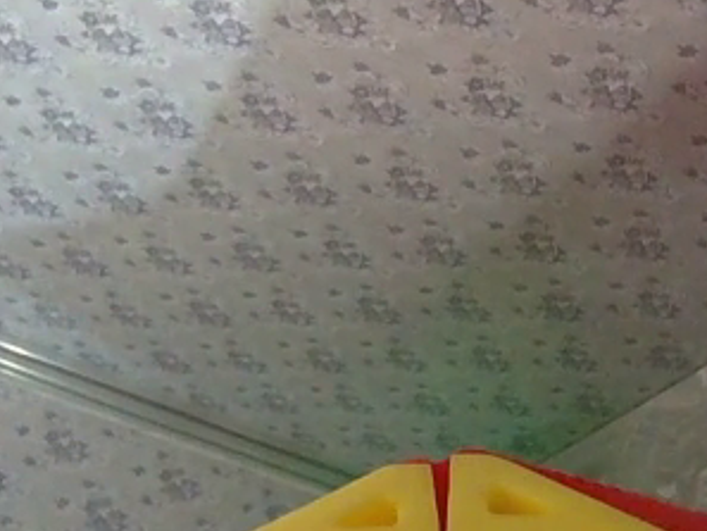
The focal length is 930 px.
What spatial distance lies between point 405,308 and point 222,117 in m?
0.273

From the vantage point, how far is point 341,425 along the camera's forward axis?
1.093 metres

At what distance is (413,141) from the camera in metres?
0.717

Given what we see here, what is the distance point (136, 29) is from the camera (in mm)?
674

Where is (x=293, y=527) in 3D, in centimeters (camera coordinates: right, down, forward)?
(-0.5, 2.1, 8.0)

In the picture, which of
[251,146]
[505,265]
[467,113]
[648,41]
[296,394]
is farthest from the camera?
[296,394]

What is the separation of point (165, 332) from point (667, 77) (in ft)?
1.918

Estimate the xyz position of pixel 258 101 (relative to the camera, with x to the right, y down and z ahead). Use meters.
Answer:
(-0.072, -0.126, 0.710)

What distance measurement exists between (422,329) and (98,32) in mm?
417

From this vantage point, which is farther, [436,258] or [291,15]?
[436,258]

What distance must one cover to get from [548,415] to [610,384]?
9.2 centimetres

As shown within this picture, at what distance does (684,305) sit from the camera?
82.5 centimetres

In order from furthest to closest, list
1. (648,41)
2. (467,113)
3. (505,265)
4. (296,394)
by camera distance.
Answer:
(296,394)
(505,265)
(467,113)
(648,41)

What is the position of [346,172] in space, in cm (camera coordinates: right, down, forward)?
(-0.5, -7.6, 75.8)

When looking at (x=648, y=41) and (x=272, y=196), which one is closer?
(x=648, y=41)

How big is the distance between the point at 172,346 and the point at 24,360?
17.1cm

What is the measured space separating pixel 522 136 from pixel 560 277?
0.576ft

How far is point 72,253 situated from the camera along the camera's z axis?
903 millimetres

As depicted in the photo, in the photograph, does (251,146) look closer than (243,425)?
Yes

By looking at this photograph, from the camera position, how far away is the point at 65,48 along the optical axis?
2.296ft

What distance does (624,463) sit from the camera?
0.946 metres

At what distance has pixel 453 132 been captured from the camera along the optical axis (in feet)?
2.305

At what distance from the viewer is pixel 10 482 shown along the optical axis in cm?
100.4
